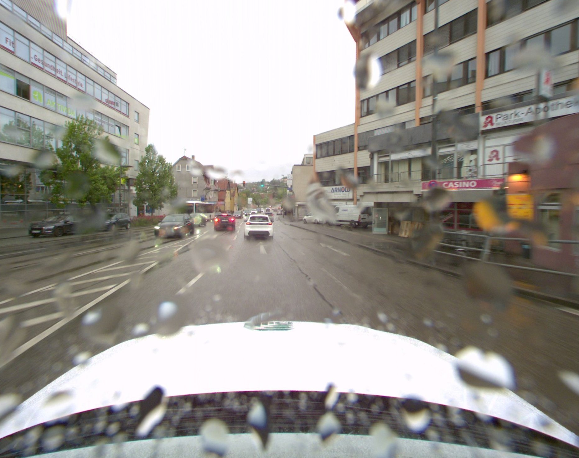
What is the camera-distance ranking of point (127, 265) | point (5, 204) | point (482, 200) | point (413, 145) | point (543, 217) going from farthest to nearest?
1. point (5, 204)
2. point (413, 145)
3. point (482, 200)
4. point (543, 217)
5. point (127, 265)

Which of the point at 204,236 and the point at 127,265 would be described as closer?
the point at 127,265

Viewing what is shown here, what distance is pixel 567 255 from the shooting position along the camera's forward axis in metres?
7.79

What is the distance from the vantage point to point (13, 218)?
27.4m

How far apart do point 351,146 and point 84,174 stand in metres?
29.0

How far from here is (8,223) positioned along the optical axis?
25668 mm

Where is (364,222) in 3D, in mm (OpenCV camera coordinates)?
(7403, -688, 30779)

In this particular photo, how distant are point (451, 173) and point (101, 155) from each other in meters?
32.2

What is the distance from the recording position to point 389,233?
24518mm

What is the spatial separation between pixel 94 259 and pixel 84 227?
15.0 m

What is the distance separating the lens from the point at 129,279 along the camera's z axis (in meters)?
6.58

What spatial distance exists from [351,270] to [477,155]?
15287mm

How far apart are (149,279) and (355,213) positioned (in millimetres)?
26083

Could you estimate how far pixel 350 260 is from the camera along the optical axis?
33.2 ft

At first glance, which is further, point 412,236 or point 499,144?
point 412,236

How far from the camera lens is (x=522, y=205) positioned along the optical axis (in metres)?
10.5

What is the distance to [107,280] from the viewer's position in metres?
6.38

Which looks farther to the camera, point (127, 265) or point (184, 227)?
point (184, 227)

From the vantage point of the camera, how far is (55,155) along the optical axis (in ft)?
84.5

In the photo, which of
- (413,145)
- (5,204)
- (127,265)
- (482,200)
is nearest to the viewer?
(127,265)

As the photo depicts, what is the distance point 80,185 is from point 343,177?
28160mm

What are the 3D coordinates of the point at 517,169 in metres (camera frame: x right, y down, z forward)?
(7.49, -1.99, 10.54)

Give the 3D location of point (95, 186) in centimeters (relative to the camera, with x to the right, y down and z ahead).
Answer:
(-1865, -405, 2717)
